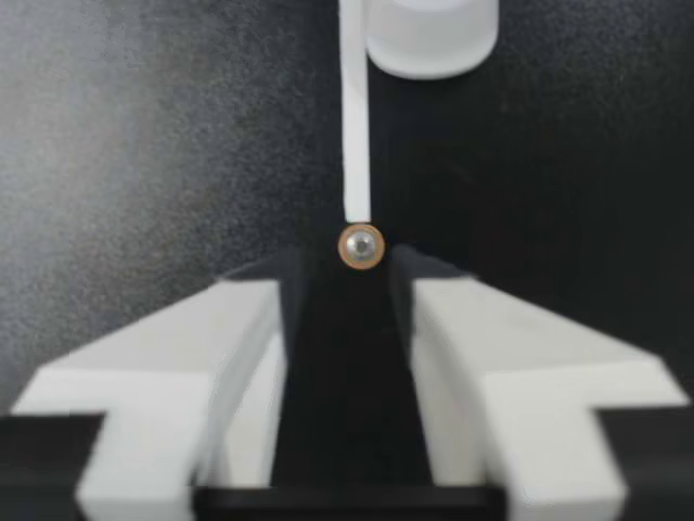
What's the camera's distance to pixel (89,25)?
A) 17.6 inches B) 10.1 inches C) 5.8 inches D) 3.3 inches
B)
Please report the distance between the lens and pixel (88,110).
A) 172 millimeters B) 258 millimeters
B)
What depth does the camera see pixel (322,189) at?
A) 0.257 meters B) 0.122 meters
A)
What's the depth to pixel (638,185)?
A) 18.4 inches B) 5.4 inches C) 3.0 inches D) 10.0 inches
D)
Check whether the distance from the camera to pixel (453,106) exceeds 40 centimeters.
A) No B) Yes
A)
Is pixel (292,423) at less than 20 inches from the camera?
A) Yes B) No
A)
